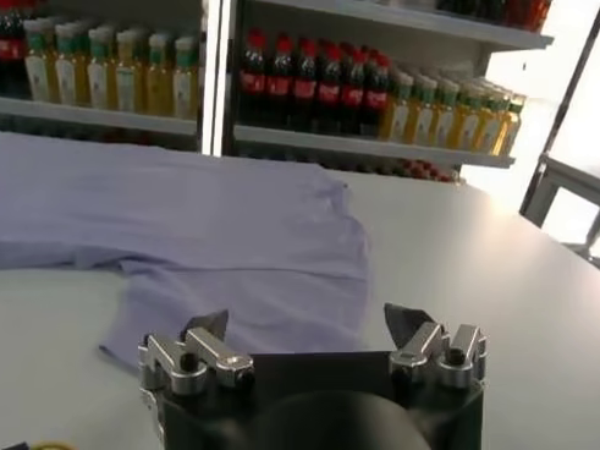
the spot at (329, 217) depth from viewpoint (centimeters)	48.7
deeper of the spot at (389, 190) and the spot at (127, 80)	spot at (127, 80)
distance from camera to the spot at (128, 431) (centimeters)	21.1
dist the spot at (389, 190) to the spot at (128, 431) (centimeters)	50.1
depth difference (the spot at (524, 159) farther than the spot at (45, 22)) (centimeters)	81.8
